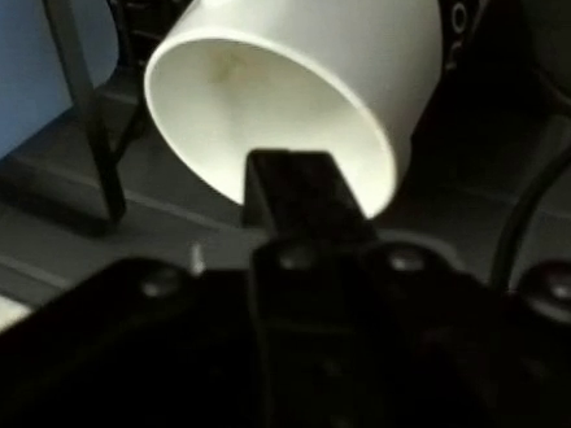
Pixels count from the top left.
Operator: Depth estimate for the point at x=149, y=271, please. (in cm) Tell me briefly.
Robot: The point at x=149, y=271 sits 12.0 centimeters from the camera.
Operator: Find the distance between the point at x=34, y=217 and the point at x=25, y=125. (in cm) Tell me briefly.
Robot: The distance separating the point at x=34, y=217 and the point at x=25, y=125 is roughly 5.0 centimeters.
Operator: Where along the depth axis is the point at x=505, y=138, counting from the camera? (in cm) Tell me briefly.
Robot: Measured from the camera, the point at x=505, y=138 is 38.4 centimeters away.
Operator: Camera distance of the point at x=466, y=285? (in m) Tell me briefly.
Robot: From the viewpoint of this photo, the point at x=466, y=285 is 0.130 meters away.
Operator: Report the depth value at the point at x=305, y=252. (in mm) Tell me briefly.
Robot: Along the camera's viewing axis, the point at x=305, y=252 is 132 millimeters out.
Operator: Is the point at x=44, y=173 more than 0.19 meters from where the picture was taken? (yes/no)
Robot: Yes.
